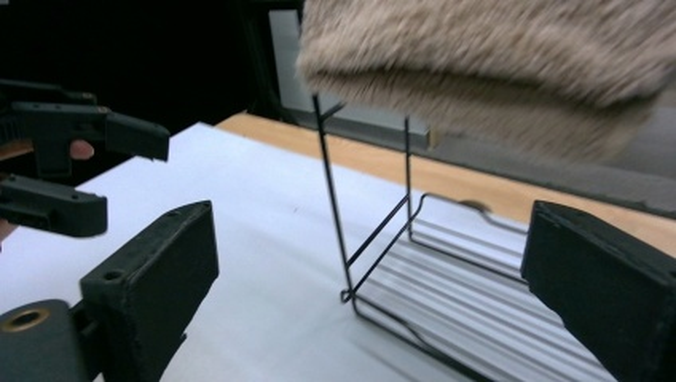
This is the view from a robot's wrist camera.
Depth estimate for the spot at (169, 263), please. 7.0 centimetres
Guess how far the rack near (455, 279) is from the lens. 32.7 centimetres
